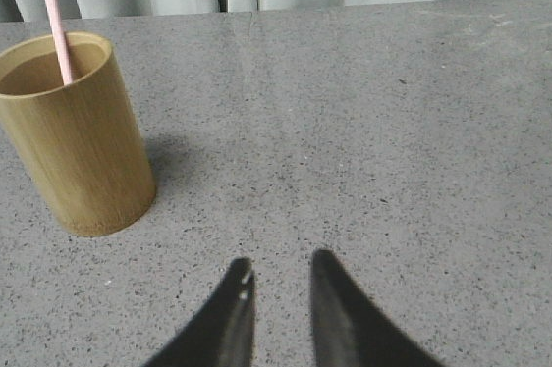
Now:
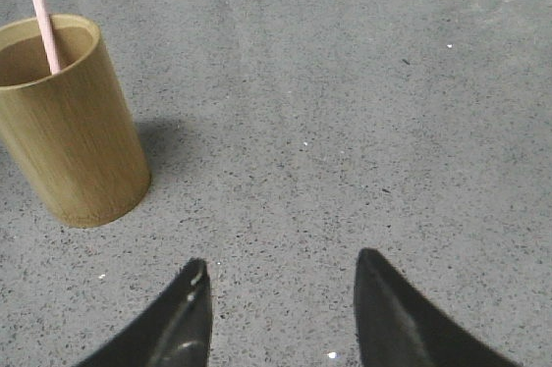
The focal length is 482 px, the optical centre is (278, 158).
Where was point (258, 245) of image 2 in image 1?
[260, 253]
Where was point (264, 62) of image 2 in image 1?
[266, 82]
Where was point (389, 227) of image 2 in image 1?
[387, 234]
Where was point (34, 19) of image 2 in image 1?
[50, 36]
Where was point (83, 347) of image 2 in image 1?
[89, 350]
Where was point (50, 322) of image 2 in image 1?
[57, 326]
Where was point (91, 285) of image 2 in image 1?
[98, 290]
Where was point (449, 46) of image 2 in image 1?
[443, 67]
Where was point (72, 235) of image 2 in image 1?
[79, 244]
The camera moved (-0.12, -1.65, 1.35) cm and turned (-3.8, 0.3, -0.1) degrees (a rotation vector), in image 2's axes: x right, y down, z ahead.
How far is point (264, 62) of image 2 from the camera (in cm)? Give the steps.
In image 1: (266, 82)
Lens distortion: small
Corrected for the turn = (266, 82) rotated by (3.8, -0.3, 0.1) degrees = (263, 49)
Disparity in y = 49 - 62 = -13 px
Pixels from centre = 49 - 158 = -109 px
Depth = (focal length * move down - pixels from centre * move ahead) / disparity = (482 * (-1.65) - (-109) * 1.35) / (-13) = (-795.3 - (-147.15)) / (-13) = -648.15 / (-13) = 49.9 cm
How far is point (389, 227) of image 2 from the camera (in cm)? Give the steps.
In image 1: (387, 234)
Lens distortion: small
Corrected for the turn = (387, 234) rotated by (3.8, -0.3, 0.1) degrees = (383, 202)
Disparity in y = 202 - 227 = -25 px
Pixels from centre = 202 - 158 = 44 px
Depth = (focal length * move down - pixels from centre * move ahead) / disparity = (482 * (-1.65) - 44 * 1.35) / (-25) = (-795.3 - 59.4) / (-25) = -854.7 / (-25) = 34.2 cm
